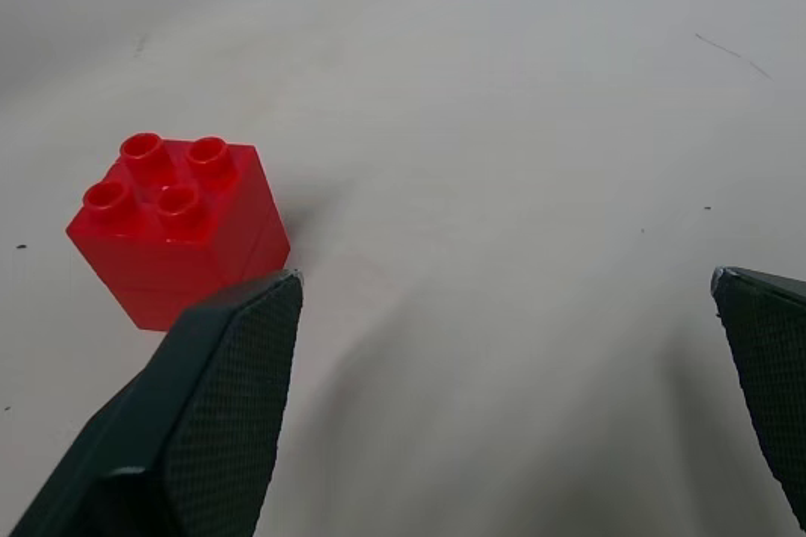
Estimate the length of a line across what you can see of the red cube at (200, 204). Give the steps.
Real span ≈ 4.0 cm
Edges: (90, 265), (263, 171)
Span in pixels = √((263 - 90)² + (265 - 171)²) = 197 px
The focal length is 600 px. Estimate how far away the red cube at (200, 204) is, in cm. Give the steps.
Depth = focal length × real span / span in pixels = 600 × 4.0 / 197 = 12.2 cm
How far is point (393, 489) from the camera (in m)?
0.113
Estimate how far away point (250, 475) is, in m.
0.075
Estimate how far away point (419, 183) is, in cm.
17.1
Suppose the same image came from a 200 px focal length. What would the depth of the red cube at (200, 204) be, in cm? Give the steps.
Depth = focal length × real span / span in pixels = 200 × 4.0 / 197 = 4.1 cm
